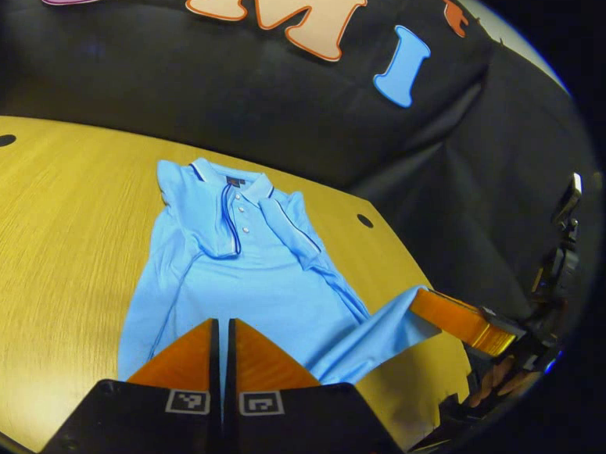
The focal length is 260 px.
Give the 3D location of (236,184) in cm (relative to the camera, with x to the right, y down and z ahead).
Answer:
(-11.5, -8.7, 42.5)

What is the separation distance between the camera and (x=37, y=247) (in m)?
0.136

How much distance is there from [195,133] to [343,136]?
13.56 inches

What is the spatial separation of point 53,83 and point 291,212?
55.2cm

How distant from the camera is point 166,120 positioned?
0.394 meters

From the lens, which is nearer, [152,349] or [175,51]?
[152,349]

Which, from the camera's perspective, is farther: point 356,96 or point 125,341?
point 356,96

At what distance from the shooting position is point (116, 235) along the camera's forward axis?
0.693 feet

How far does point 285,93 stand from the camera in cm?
44.0

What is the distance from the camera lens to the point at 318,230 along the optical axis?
44.7 centimetres

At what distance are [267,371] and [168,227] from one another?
0.727 ft

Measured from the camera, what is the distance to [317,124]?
1.715ft

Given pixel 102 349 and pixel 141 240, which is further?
pixel 141 240

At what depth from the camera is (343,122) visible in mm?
542

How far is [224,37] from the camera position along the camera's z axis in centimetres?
30.8

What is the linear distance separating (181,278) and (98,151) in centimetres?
30.2

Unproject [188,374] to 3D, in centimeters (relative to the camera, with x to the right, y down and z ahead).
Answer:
(-4.0, 6.8, 7.6)

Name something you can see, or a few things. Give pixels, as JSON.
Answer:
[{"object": "wooden table", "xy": [5, 252]}]
